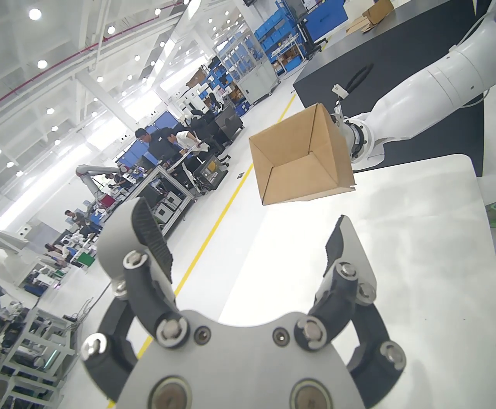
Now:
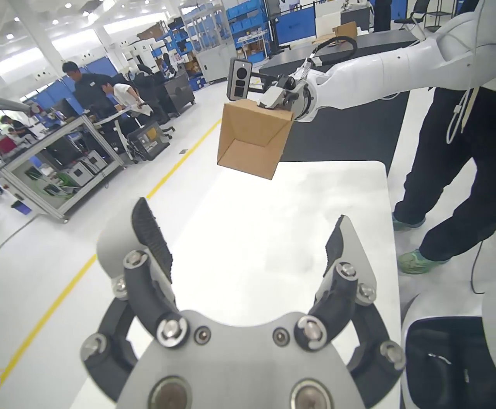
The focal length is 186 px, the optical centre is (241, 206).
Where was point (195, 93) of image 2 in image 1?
[242, 118]
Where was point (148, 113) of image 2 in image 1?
[206, 149]
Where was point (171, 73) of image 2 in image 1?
[219, 108]
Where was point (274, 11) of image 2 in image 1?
[301, 13]
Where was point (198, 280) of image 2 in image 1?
[263, 318]
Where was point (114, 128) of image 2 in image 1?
[183, 168]
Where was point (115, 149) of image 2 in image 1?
[186, 186]
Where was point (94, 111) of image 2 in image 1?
[165, 160]
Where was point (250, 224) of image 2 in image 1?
[310, 254]
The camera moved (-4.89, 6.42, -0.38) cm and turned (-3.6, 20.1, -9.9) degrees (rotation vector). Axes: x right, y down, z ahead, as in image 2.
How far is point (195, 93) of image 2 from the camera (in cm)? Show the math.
Match in image 1: (242, 118)
Lens distortion: small
Without the rotation = (242, 118) rotated by (3.6, -20.1, 9.9) degrees = (191, 94)
Disparity in x = 191 - 195 = -4 px, too small to triangulate
Estimated depth ≈ 537.2 cm
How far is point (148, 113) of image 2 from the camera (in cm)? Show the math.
Match in image 1: (206, 149)
Lens distortion: small
Without the rotation = (206, 149) rotated by (3.6, -20.1, 9.9) degrees = (143, 115)
Disparity in x = 143 - 148 = -5 px, too small to triangulate
Estimated depth ≈ 297.7 cm
